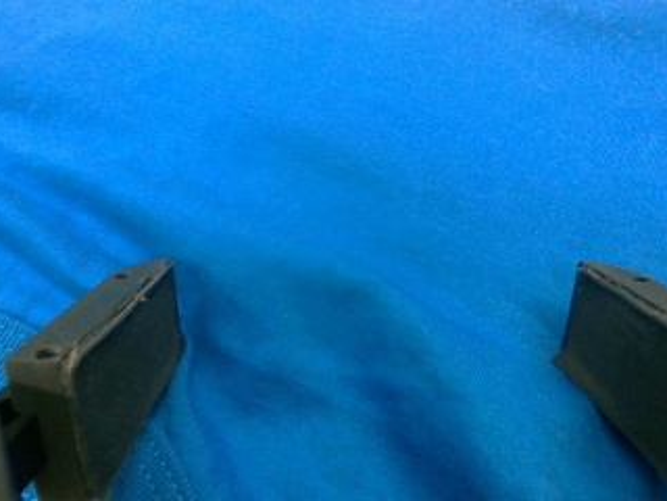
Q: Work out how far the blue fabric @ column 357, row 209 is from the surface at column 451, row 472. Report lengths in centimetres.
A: 5.8 cm
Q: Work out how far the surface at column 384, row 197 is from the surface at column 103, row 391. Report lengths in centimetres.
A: 7.1 cm
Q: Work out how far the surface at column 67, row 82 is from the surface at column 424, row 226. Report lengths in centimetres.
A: 10.6 cm
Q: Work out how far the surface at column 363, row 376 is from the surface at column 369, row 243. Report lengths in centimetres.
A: 2.9 cm
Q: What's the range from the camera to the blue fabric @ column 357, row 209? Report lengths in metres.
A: 0.107 m
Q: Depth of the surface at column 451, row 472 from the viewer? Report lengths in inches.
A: 3.3 in
